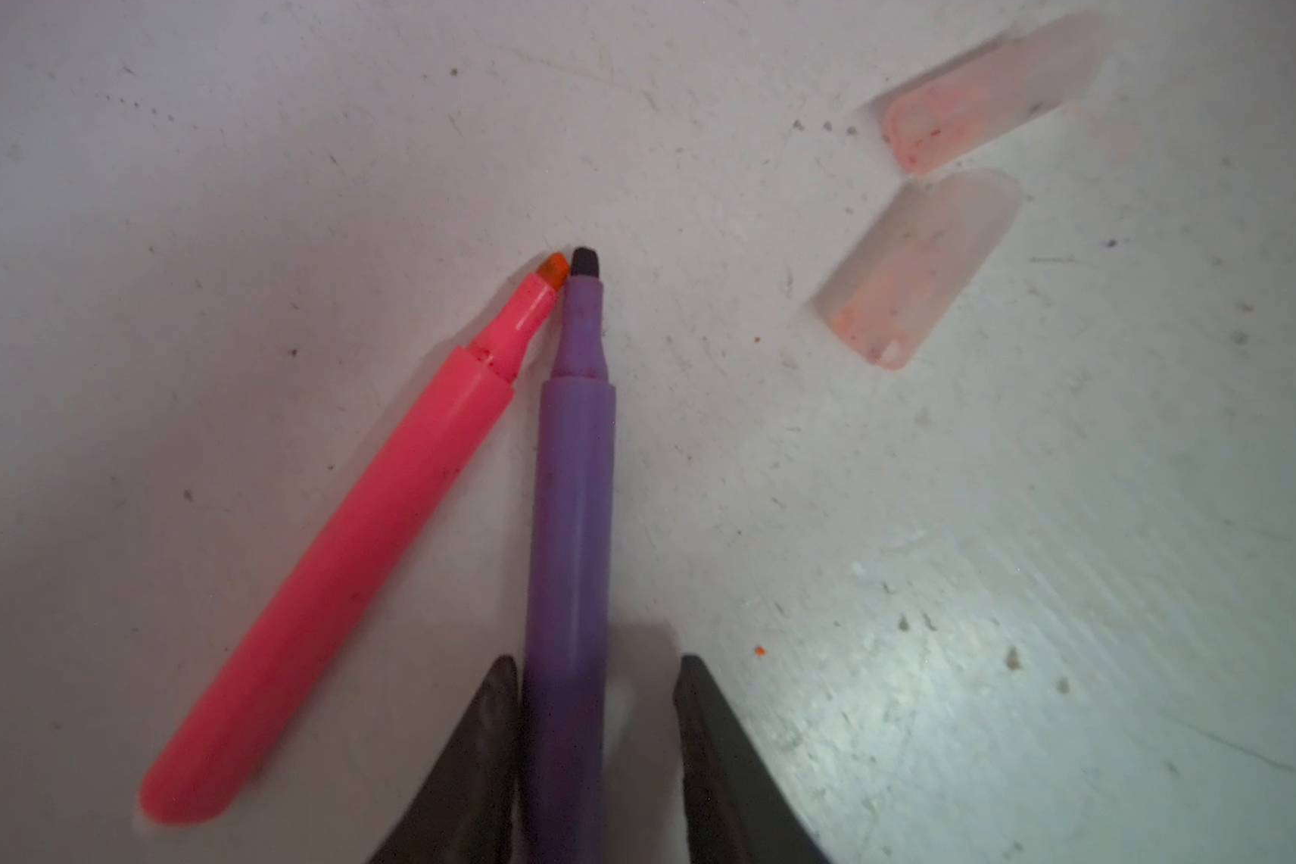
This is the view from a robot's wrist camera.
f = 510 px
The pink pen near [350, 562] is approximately 0.015 m in width.
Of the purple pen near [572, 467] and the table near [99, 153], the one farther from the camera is the table.
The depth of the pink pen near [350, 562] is 0.094 m.
